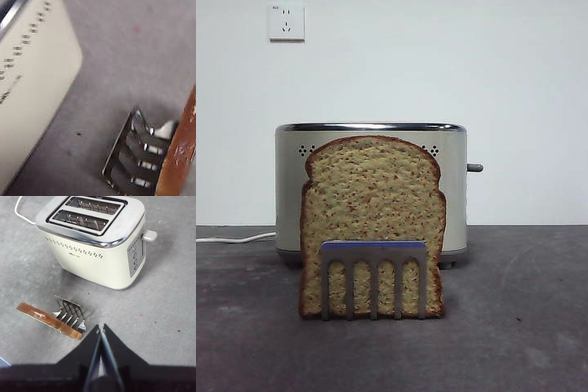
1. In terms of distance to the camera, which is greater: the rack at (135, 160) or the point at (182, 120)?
That would be the rack at (135, 160).
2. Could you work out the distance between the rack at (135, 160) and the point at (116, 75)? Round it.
About 12 centimeters, straight-line.
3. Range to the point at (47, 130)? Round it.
That's 49 centimeters.
